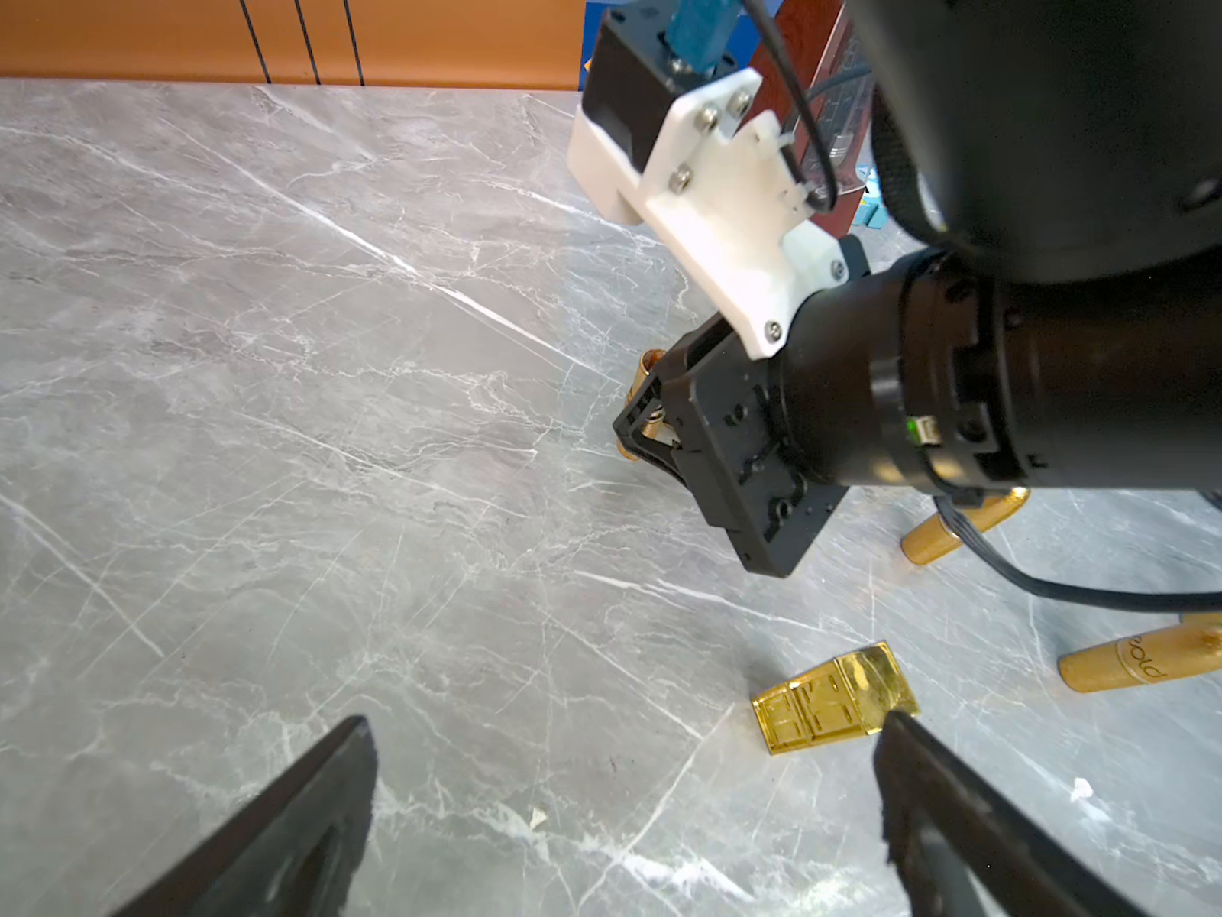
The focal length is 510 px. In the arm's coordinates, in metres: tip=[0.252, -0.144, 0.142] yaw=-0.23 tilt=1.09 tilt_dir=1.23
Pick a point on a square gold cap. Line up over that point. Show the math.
Square gold cap: pixel (833, 702)
Spot straight below the gripper: (562, 787)
Error right in the picture ≈ 0.085 m
Error up in the picture ≈ 0.020 m
Picture right, in the arm's axes = (cos(yaw), sin(yaw)) = (cos(-0.23), sin(-0.23)) = (0.974, -0.228)
Picture up, in the arm's axes = (-sin(yaw), cos(yaw)) = (0.228, 0.974)
Move = error right · picture right + error up · picture up = 0.085 · (0.974, -0.228) + 0.020 · (0.228, 0.974) = (0.087, 0.000) m
Target = tip + move = (0.252, -0.144) + (0.087, 0.000) = (0.339, -0.144) m
Distance to move = √(0.087² + 0.000²) = 0.087 m
Lined up to begin with (within 0.02 m)? 0.087 ≥ 0.02, so no
